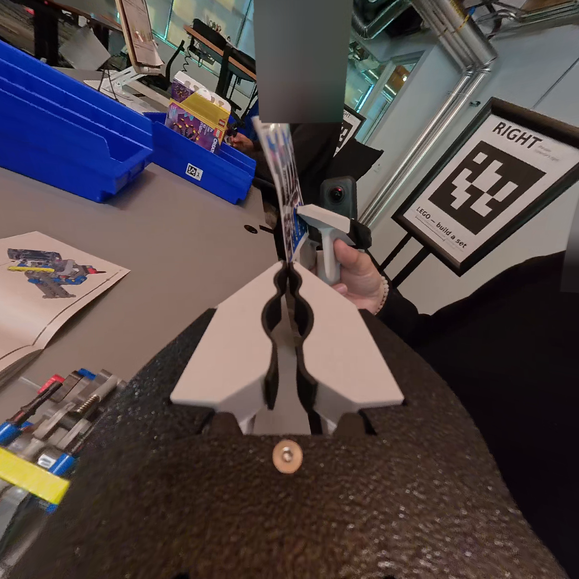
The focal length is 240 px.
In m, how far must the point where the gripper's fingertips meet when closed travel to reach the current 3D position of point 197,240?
0.336

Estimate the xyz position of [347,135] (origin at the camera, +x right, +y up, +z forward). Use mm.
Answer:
(389, 1040, 1637)

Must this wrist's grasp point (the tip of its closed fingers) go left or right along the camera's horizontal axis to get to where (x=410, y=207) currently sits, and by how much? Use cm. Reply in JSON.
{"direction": "right", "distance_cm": 33.0}

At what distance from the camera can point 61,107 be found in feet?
1.425

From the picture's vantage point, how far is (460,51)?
2.802 m

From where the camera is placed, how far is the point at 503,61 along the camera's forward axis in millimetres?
2747

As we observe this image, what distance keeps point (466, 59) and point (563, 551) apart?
437.2cm

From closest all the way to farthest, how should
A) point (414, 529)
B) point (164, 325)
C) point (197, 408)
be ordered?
point (414, 529)
point (197, 408)
point (164, 325)

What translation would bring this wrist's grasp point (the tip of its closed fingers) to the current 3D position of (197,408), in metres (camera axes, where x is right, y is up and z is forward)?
(-0.024, -0.045, -0.090)

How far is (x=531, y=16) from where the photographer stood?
8.147ft

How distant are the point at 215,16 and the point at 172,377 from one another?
737.9cm

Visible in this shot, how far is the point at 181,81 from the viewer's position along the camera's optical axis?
0.554 meters

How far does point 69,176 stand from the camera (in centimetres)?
34.5

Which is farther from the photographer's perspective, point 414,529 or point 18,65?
point 18,65

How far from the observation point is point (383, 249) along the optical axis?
348.6 centimetres

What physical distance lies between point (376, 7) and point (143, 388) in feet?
17.795

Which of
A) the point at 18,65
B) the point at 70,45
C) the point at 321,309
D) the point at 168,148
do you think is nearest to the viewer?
the point at 321,309

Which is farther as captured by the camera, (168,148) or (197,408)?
(168,148)

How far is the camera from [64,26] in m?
3.007

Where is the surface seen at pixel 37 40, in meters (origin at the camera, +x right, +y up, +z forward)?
(-2.572, 2.538, 2.480)

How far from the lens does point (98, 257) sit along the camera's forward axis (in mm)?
302

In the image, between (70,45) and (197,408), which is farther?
(70,45)

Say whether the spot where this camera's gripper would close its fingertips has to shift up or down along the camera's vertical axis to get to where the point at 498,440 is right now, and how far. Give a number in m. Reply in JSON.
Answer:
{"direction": "down", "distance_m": 0.141}

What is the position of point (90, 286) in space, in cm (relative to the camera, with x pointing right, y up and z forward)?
(-21.2, 0.4, 25.9)

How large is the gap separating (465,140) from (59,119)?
75.6 cm

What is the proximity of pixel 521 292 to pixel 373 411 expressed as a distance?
33.3 cm

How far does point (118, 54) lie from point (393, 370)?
5.388 metres
